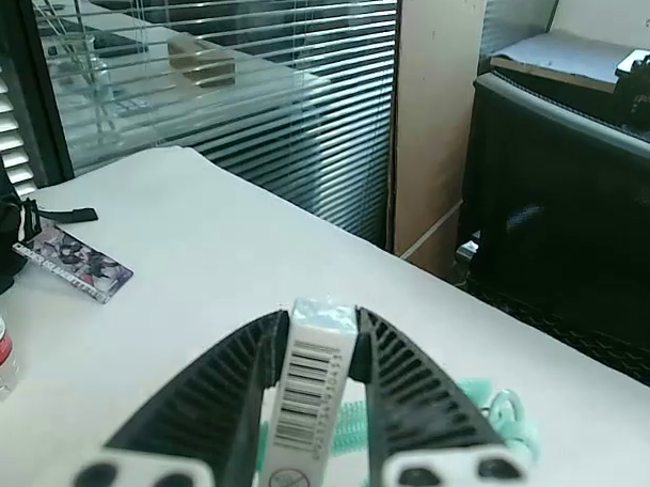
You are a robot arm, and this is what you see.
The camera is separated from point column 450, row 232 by 151.3 cm.
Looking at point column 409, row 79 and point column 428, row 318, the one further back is point column 409, row 79.
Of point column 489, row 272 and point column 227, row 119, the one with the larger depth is point column 227, row 119.
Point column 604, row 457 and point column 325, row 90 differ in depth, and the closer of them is point column 604, row 457.
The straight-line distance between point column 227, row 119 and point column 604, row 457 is 75.1 cm.
